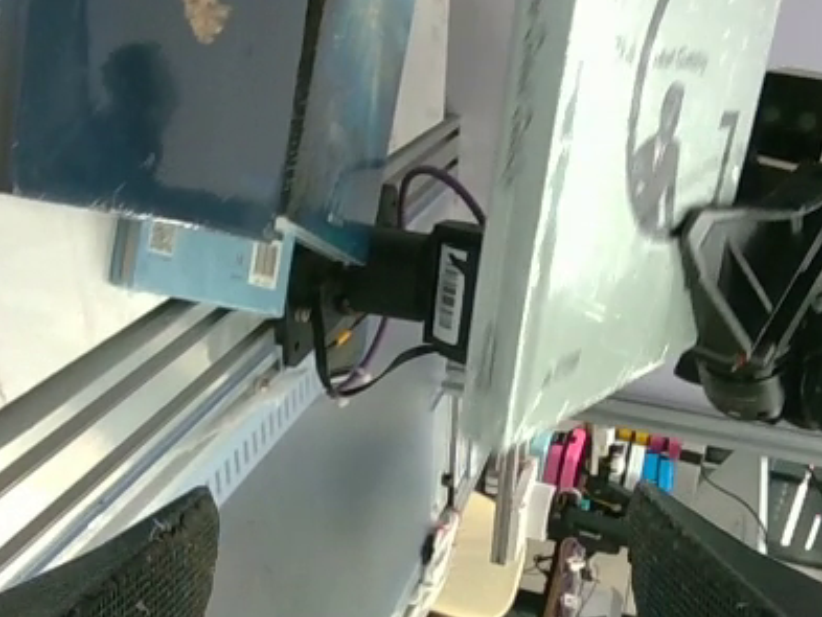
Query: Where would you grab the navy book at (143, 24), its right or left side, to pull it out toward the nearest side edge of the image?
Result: Left.
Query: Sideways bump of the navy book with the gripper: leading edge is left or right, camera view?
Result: Left.
